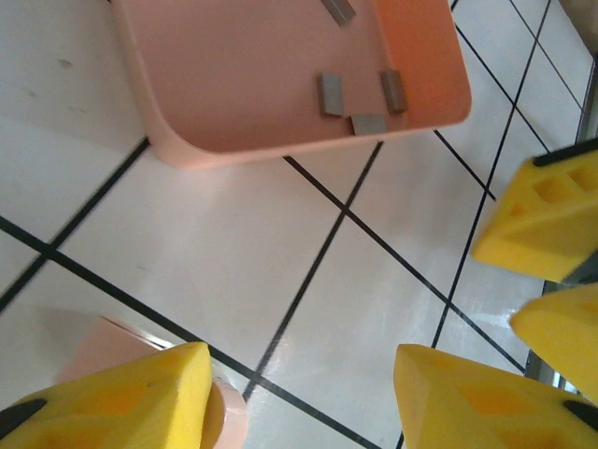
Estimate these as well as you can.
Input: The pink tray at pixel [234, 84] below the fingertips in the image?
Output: No.
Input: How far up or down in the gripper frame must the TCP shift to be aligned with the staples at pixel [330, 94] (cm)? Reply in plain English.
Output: The up/down offset of the staples at pixel [330, 94] from the tool axis, in the gripper's own frame, is 4.7 centimeters up.
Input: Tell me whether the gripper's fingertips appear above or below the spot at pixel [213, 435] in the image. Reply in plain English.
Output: In the image, the gripper's fingertips are above the spot at pixel [213, 435].
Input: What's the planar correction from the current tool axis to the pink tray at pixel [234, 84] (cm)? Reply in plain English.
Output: It's 3.3 centimeters left and 5.4 centimeters up in the gripper's frame.
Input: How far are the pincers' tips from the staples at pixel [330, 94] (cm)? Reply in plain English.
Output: The gap is 15.8 centimeters.
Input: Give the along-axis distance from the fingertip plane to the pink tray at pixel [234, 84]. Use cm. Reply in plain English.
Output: Something like 12.5 centimeters.
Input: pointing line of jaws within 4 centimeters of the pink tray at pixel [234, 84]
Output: No.
